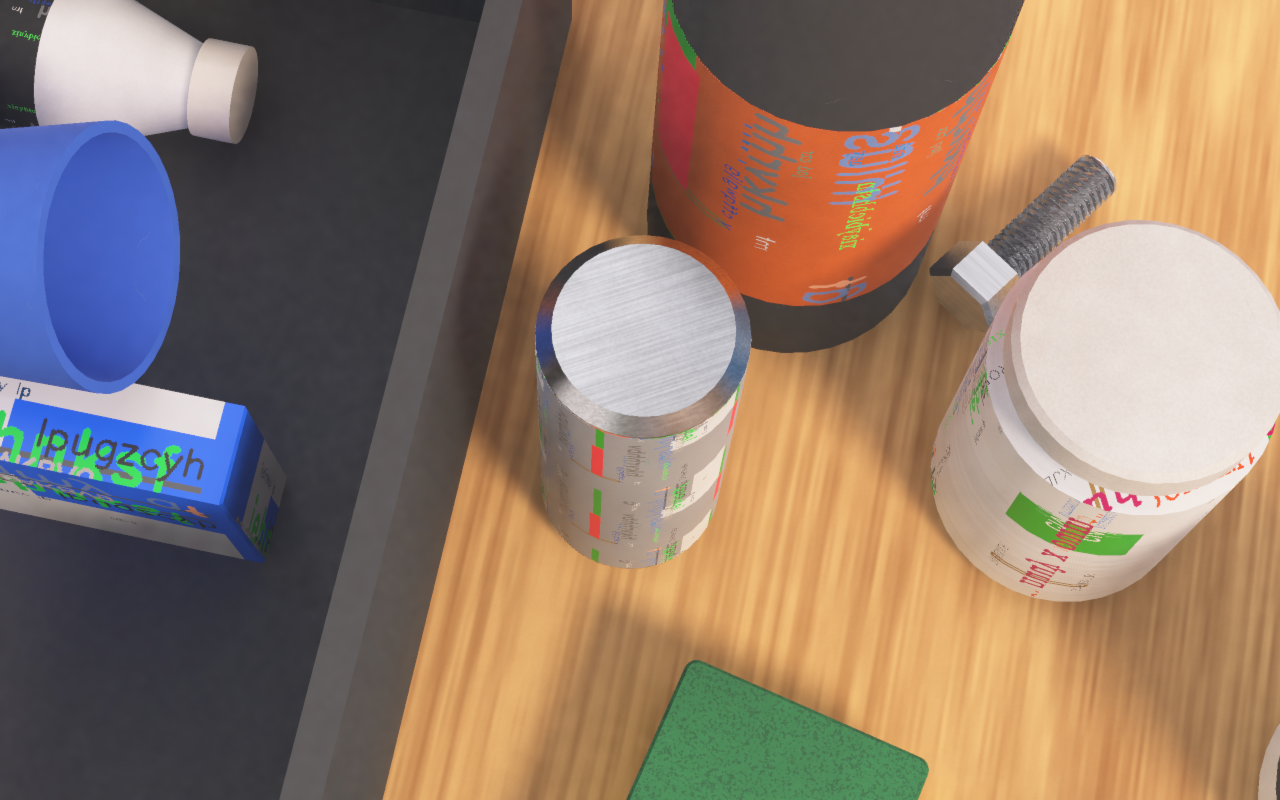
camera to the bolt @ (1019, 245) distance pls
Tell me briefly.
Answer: Roughly 26.3 in.
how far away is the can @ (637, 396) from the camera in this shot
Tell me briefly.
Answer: Depth: 20.8 in.
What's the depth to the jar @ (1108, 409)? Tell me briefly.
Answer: Its depth is about 21.5 in.
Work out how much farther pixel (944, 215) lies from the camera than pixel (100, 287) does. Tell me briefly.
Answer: By about 4.2 in.
